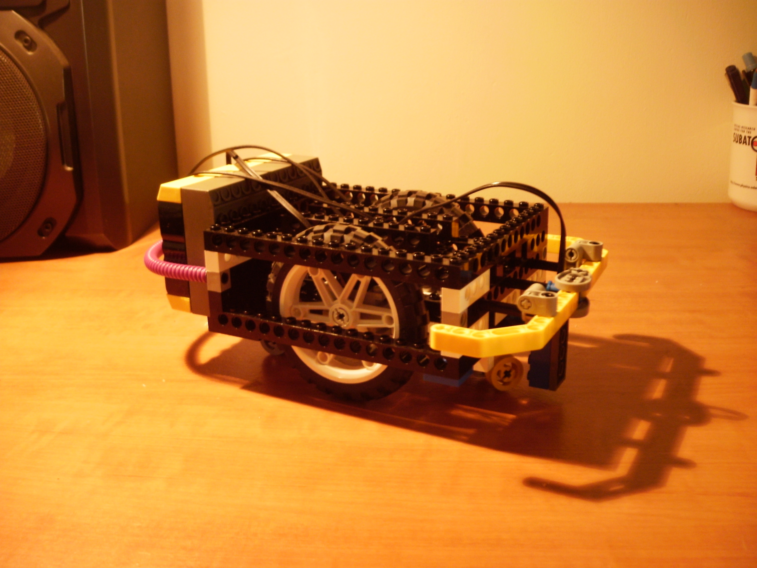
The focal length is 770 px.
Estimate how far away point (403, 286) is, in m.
0.33
